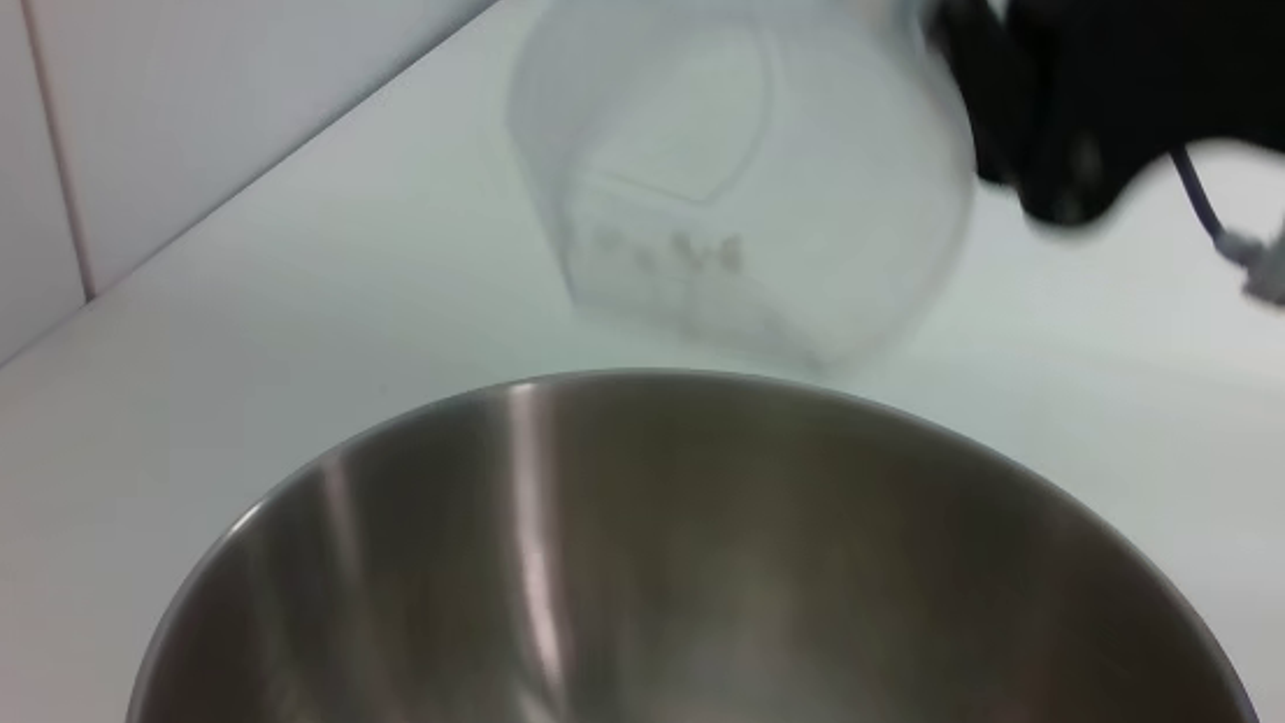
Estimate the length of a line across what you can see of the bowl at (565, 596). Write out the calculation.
Real size ≈ 21.9 cm
Edge pixels: (147, 657), (1225, 657)
Size in the image = 1225 - 147 = 1078 px
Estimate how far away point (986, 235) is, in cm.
59.9
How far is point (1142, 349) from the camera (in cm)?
52.9
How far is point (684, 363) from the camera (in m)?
0.528
